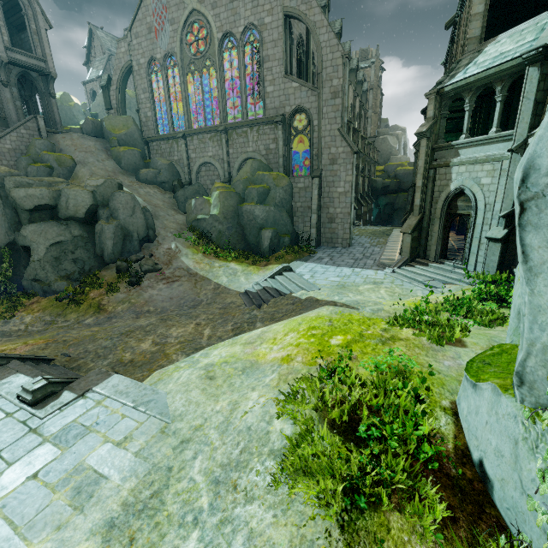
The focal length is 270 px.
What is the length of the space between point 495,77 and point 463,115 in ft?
43.8

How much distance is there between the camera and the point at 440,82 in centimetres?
1377

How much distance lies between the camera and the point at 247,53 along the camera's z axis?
39.2 metres

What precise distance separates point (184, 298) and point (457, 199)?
15790 millimetres

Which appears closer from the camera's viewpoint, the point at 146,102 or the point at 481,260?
the point at 481,260

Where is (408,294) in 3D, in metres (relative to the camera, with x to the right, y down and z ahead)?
(6.23, 0.97, 12.65)

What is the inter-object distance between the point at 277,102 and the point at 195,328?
65.7ft

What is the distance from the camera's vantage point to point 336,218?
2314 centimetres

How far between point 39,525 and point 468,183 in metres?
17.5

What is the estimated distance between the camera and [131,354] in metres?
10.3

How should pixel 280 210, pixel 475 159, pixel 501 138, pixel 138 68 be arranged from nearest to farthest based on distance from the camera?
pixel 501 138, pixel 475 159, pixel 280 210, pixel 138 68

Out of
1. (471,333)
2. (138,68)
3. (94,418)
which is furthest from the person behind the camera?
(138,68)

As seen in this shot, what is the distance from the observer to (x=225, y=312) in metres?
14.1

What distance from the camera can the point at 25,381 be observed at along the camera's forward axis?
7.60m

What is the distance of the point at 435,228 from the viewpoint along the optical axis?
48.9ft

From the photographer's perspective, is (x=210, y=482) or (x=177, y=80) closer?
(x=210, y=482)

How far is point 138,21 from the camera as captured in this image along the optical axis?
26.3 metres

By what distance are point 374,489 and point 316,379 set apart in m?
1.84

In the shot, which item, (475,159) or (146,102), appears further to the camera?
(146,102)

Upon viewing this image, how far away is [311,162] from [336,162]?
6.84 feet

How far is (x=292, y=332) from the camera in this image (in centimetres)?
851

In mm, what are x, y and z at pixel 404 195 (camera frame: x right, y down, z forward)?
(24052, -14431, 50469)

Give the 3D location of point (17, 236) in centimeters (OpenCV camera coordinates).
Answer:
(-1683, -244, 1798)
